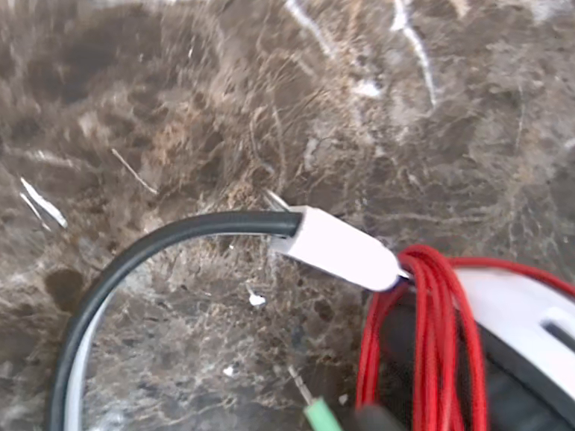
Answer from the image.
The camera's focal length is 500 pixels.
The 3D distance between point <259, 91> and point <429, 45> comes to 4.0 in.
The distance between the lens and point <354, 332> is 10.0 in.
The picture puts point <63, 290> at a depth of 7.9 in.
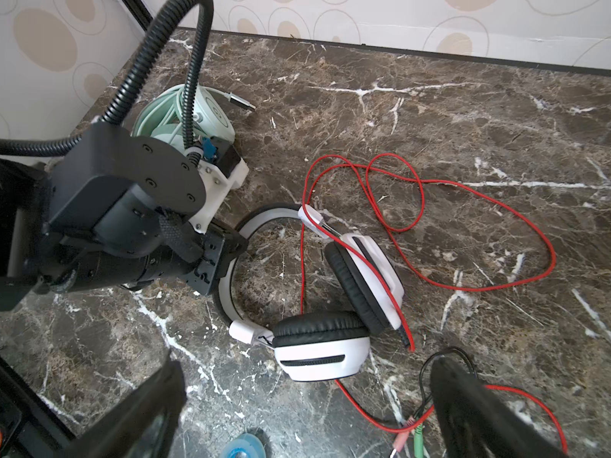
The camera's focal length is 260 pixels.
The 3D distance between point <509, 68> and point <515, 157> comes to 6.0 in.
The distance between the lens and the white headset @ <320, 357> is 8.3 in.
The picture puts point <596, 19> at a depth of 13.3 in.
